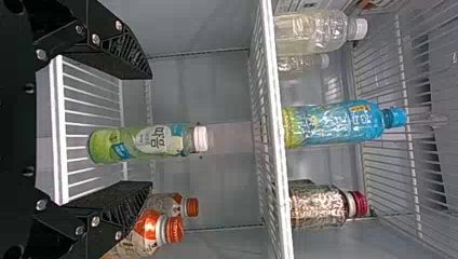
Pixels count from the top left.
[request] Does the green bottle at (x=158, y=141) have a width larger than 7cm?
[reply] no
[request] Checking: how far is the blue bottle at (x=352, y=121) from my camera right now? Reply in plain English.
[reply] In this image, the depth of the blue bottle at (x=352, y=121) is roughly 33.7cm.
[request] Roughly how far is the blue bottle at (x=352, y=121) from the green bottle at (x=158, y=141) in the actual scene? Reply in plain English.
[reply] The real-world distance between the blue bottle at (x=352, y=121) and the green bottle at (x=158, y=141) is approximately 28.5cm.
